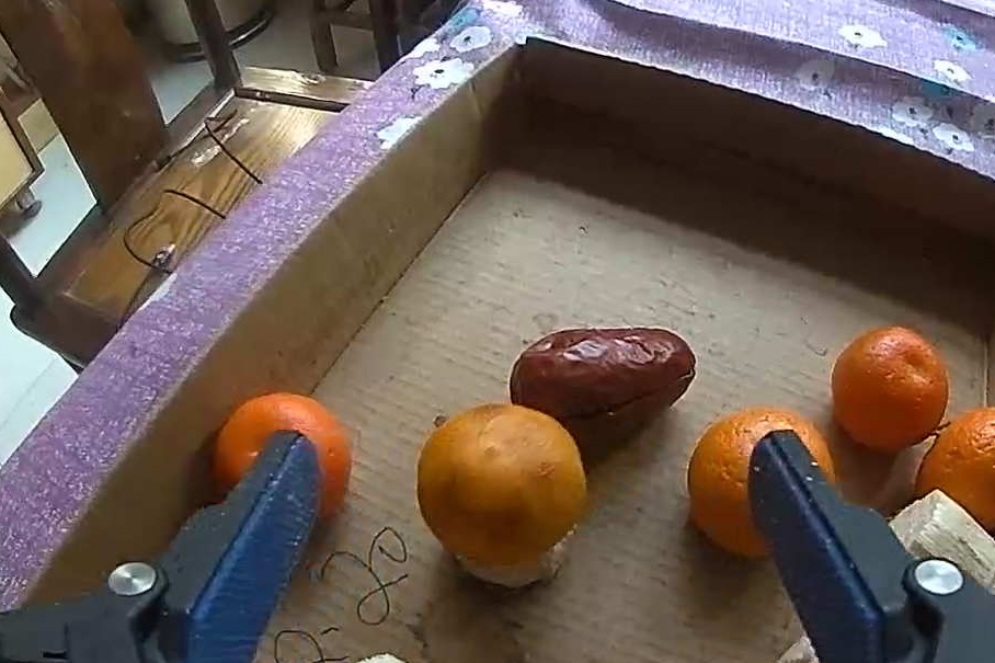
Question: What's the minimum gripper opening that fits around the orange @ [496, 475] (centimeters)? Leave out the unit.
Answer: 3.2

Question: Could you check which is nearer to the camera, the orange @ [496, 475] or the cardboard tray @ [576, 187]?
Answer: orange

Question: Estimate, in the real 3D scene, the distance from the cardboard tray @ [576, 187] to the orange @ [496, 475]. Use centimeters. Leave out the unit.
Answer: 13.8

